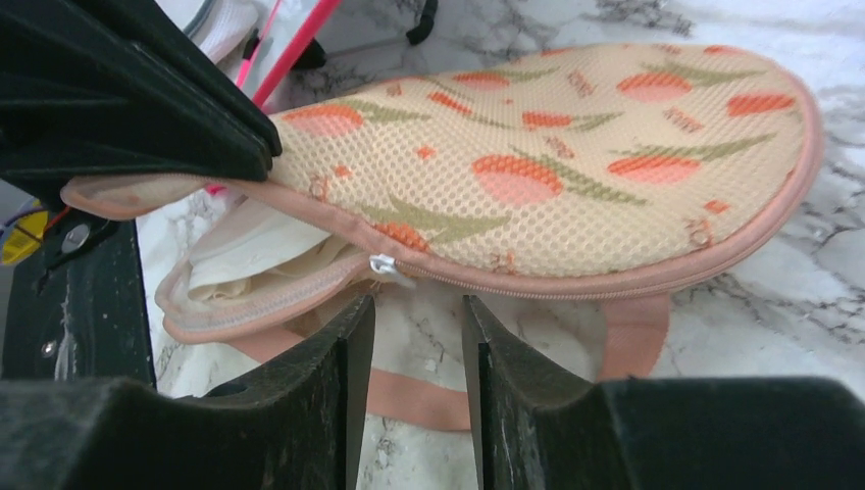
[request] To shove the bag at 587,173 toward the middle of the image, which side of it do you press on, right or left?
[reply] right
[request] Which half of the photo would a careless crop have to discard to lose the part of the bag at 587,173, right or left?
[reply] right
